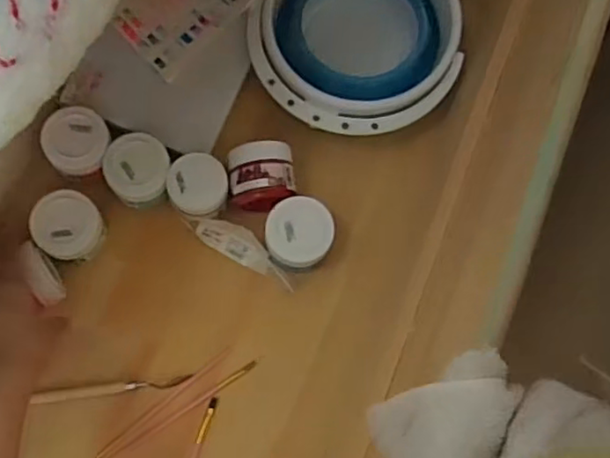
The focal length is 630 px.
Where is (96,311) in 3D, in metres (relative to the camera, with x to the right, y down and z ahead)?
(-0.206, 0.081, 0.602)

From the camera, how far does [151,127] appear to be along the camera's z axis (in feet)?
1.997

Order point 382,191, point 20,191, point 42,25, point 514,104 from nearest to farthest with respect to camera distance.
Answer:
point 42,25, point 514,104, point 20,191, point 382,191

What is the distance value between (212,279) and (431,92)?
10.89 inches

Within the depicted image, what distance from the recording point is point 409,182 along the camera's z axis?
0.625 m

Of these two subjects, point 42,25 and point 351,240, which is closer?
point 42,25

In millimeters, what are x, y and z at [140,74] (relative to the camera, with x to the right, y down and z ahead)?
(-163, -153, 612)

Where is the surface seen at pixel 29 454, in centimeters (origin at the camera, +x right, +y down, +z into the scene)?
(-25.8, 21.2, 56.1)

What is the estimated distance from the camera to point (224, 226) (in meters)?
0.613

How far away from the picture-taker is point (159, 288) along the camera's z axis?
615mm

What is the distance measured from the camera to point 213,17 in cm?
62.6

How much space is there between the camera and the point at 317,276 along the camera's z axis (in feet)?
2.030

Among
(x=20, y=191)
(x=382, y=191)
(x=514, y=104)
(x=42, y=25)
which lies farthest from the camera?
(x=382, y=191)

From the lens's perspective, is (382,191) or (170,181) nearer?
(170,181)

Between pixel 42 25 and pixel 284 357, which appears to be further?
pixel 284 357

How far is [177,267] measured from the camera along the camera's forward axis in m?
0.620

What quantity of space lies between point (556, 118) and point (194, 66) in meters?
0.362

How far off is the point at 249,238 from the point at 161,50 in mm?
205

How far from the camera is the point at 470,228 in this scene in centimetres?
50.0

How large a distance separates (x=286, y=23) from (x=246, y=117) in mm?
100

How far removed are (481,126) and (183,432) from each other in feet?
1.231

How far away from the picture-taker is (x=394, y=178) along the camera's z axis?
630 mm

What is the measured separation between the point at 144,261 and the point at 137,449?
0.180 m
